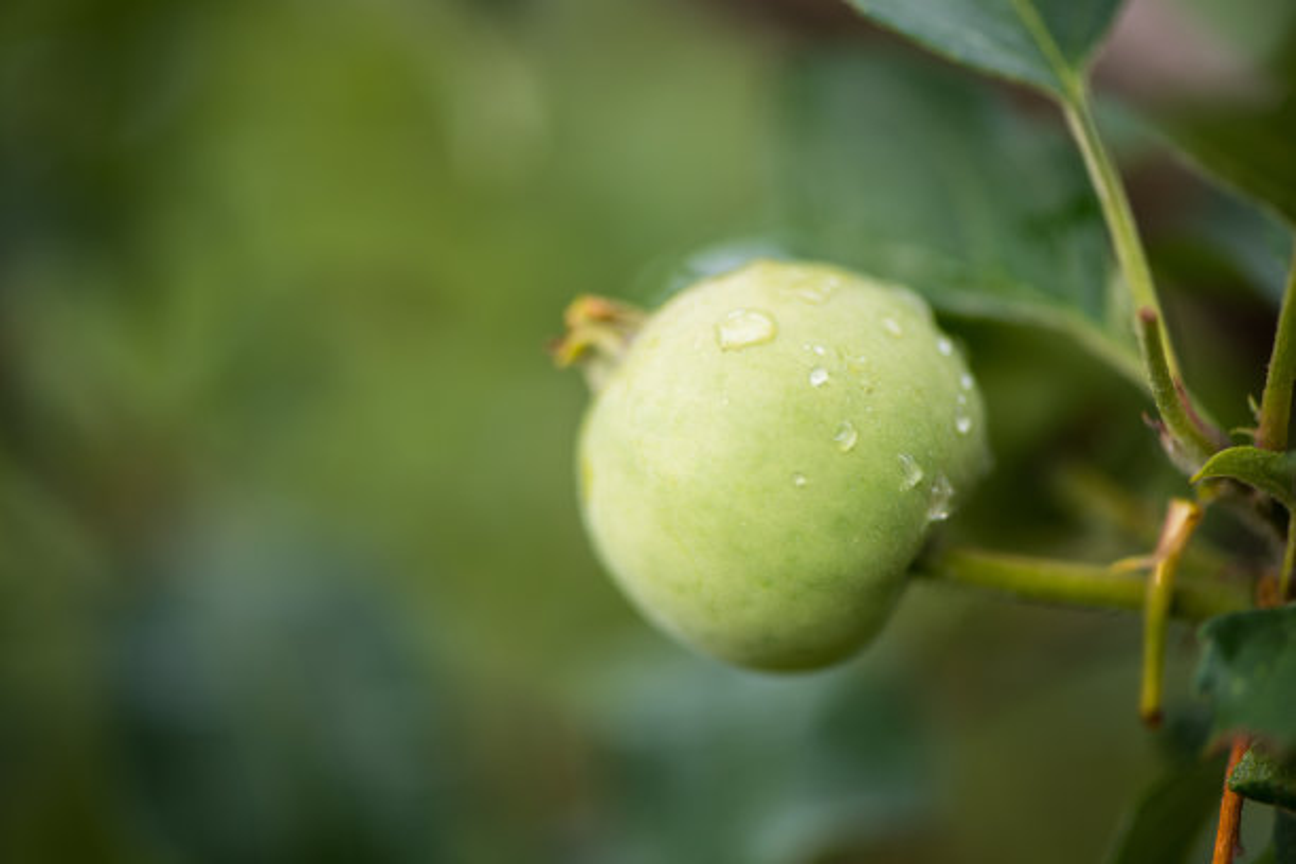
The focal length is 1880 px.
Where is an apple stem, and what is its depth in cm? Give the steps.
Pixel: (1078, 583)
Opposite edges: (918, 566), (1252, 604)
Size in the image = sqrt((1252 - 918)**2 + (604 - 566)**2) = 336 px
Actual size ~ 2.6 cm
Distance from the camera = focal length * actual size / size in the image = 1880 * 2.6 / 336 = 14.5 cm
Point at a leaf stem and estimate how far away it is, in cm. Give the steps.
Pixel: (1127, 248)
Opposite edges: (1072, 83), (1191, 443)
Size in the image = sqrt((1191 - 1072)**2 + (443 - 83)**2) = 379 px
Actual size ~ 2.9 cm
Distance from the camera = focal length * actual size / size in the image = 1880 * 2.9 / 379 = 14.4 cm
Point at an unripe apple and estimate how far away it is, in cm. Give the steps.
Pixel: (778, 460)
Opposite edges: (655, 621), (905, 291)
Size in the image = sqrt((905 - 655)**2 + (621 - 291)**2) = 414 px
Actual size ~ 3.1 cm
Distance from the camera = focal length * actual size / size in the image = 1880 * 3.1 / 414 = 14.1 cm
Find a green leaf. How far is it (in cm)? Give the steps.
Pixel: (949, 195)
Opposite edges: (784, 94), (1131, 331)
Size in the image = sqrt((1131 - 784)**2 + (331 - 94)**2) = 420 px
Actual size ~ 4.1 cm
Distance from the camera = focal length * actual size / size in the image = 1880 * 4.1 / 420 = 18.4 cm
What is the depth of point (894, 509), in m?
0.140
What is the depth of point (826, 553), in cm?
13.9
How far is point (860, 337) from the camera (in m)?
0.142
